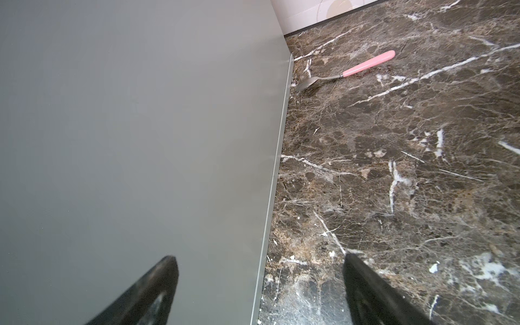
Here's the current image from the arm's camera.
### Which way should you move, and how far in each direction, so you point directly at the pink-handled spoon @ [387, 55] in cm? Round it. Format: JSON Use signs: + is right and up.
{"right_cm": 22, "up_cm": 10}

